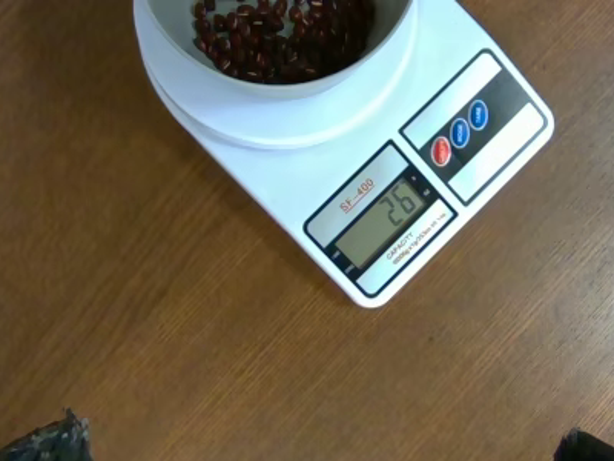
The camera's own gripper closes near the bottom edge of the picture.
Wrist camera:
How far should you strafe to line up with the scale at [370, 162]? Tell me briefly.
Maybe 0.023 metres right.

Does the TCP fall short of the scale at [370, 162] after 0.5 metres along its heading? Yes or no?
no

